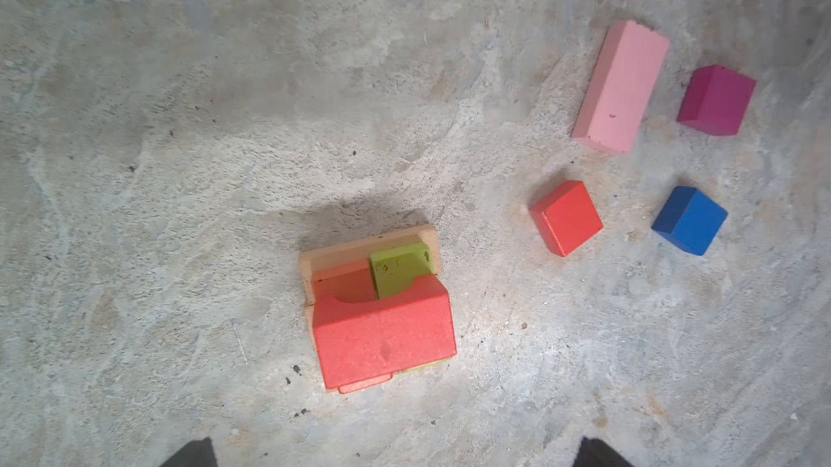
<question>Suppose the image is a map with north at the bottom. Is the red arch north of the magenta cube @ <716, 100>?</question>
<answer>Yes</answer>
<question>If the wrist camera rolled 180 degrees about its lens axis, on which side of the magenta cube @ <716, 100> would the red arch appear, left or right?</question>
<answer>Right</answer>
<question>With pixel rows counted downward from the top edge, which has the larger row number, the magenta cube @ <716, 100> or the red arch?</question>
<answer>The red arch</answer>
<question>If you stood facing the lens, would the red arch be on your right compared to the magenta cube @ <716, 100>?</question>
<answer>Yes</answer>
